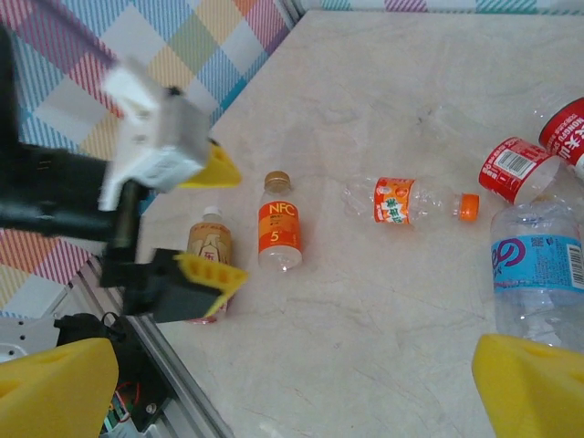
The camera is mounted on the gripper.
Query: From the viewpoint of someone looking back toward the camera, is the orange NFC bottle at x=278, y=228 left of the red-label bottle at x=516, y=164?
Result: No.
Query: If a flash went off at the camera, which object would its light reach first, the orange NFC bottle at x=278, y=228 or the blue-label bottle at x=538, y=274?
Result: The blue-label bottle.
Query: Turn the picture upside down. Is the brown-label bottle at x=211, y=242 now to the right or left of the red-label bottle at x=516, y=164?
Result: Right.
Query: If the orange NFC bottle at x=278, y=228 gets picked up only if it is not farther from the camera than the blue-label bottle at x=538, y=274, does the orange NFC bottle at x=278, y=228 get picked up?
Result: No.
